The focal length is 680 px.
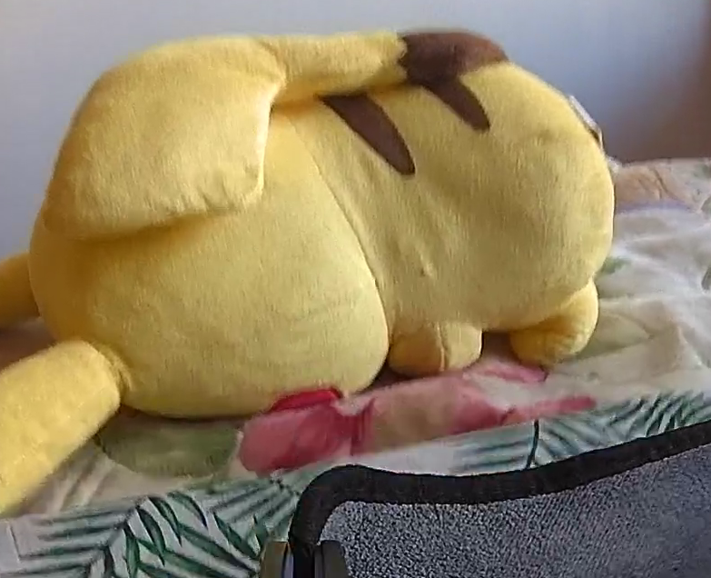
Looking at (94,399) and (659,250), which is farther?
(659,250)

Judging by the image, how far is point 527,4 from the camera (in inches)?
54.60

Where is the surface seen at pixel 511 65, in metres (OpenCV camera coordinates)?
(0.109, -0.158, 0.449)

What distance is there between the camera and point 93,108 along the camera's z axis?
33.6 cm

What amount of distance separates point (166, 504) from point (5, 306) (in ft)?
0.94

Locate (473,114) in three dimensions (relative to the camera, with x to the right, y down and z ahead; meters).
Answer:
(0.074, -0.110, 0.410)

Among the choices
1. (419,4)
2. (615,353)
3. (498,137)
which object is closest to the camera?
(498,137)

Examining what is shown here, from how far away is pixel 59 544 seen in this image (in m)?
0.26

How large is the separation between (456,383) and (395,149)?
5.74 inches

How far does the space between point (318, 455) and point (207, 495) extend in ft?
0.24

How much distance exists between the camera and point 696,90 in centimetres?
153.8

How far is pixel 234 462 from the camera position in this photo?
13.56 inches

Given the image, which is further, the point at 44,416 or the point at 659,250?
the point at 659,250

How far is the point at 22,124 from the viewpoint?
1.24m

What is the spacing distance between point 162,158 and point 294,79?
10.5 cm

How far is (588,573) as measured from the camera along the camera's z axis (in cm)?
16.9

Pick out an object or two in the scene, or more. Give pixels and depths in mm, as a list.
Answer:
- large yellow plush toy [321, 225]: 380 mm
- grey towel [710, 573]: 166 mm

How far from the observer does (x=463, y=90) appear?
41.8 centimetres
